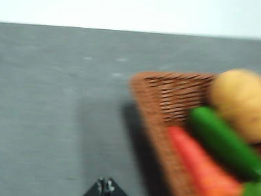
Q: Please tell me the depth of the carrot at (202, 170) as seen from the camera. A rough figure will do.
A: about 26 centimetres
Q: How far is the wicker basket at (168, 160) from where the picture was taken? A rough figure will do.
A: about 24 centimetres
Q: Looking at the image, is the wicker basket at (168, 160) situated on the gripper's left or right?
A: right
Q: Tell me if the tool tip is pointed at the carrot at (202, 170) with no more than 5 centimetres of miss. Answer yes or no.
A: no
